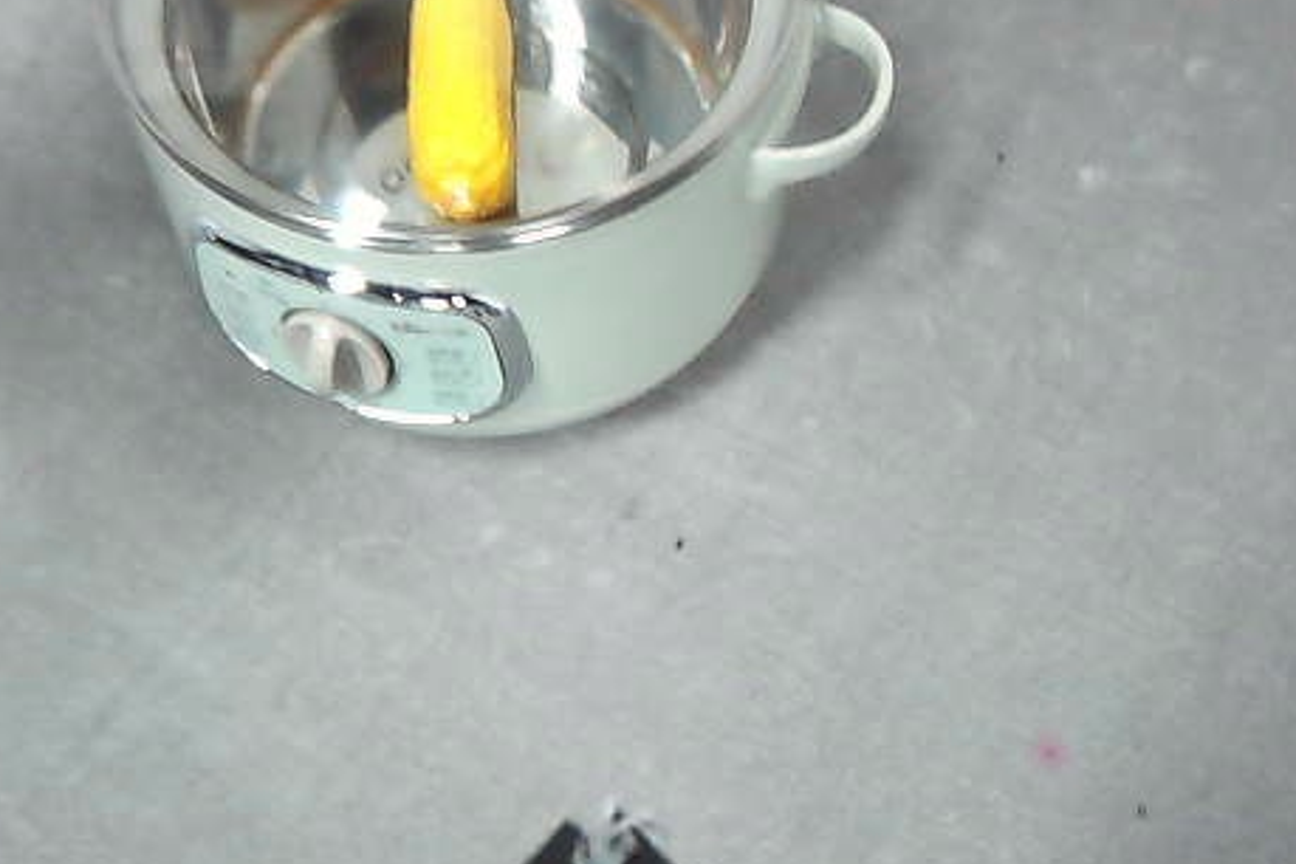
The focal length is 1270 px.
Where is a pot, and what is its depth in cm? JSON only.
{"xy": [252, 43], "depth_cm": 49.0}
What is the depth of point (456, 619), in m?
0.487
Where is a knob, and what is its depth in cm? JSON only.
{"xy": [340, 357], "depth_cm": 42.7}
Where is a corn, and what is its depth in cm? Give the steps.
Location: (464, 145)
Endpoints: (410, 93), (512, 93)
Apparent span = 512 − 410 = 102 px
True span ≈ 3.8 cm
Distance from the camera = focal length × true span ÷ apparent span = 1270 × 3.8 ÷ 102 = 47.3 cm
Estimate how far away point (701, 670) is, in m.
0.479
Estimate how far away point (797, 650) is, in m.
0.481
